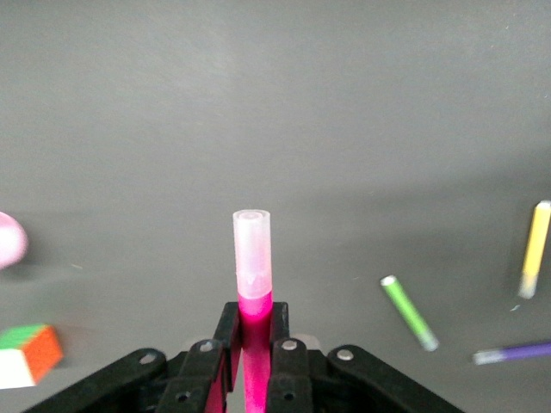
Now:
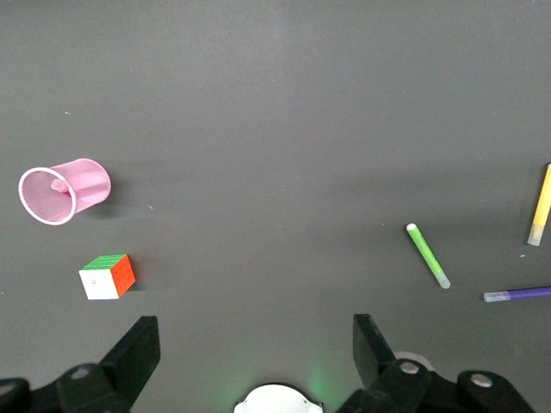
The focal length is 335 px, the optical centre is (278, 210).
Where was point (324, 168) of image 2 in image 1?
[283, 215]
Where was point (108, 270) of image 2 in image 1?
[16, 349]
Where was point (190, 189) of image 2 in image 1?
[125, 243]
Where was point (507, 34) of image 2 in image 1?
[480, 64]
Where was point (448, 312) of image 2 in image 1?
[436, 377]
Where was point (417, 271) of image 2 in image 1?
[397, 331]
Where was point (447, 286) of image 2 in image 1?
[431, 348]
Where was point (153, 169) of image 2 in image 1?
[79, 220]
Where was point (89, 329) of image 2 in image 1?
out of view
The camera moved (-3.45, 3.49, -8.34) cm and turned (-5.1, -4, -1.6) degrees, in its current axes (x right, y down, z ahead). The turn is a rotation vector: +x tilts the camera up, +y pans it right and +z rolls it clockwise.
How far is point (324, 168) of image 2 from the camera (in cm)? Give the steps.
Match in image 1: (283, 215)
Lens distortion: small
Without the rotation = (283, 215) rotated by (5.1, 4, 1.6) degrees = (307, 186)
Shift in y = 186 − 168 = 18 px
Pixels from centre = 186 − 210 = -24 px
Depth = (focal length × move down − pixels from centre × move ahead) / shift = (335 × 3.49 − (-24) × (-8.34)) / 18 = (1169.15 − 200.16) / 18 = 968.99 / 18 = 53.8 cm
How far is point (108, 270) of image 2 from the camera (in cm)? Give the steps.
Match in image 1: (16, 349)
Lens distortion: small
Without the rotation = (16, 349) rotated by (5.1, 4, 1.6) degrees = (56, 303)
Shift in x = 56 − 108 = -52 px
Pixels from centre = 56 − 278 = -222 px
Depth = (focal length × move right − pixels from centre × move ahead) / shift = (335 × (-3.45) − (-222) × (-8.34)) / (-52) = (-1155.75 − 1851.48) / (-52) = -3007.23 / (-52) = 57.8 cm
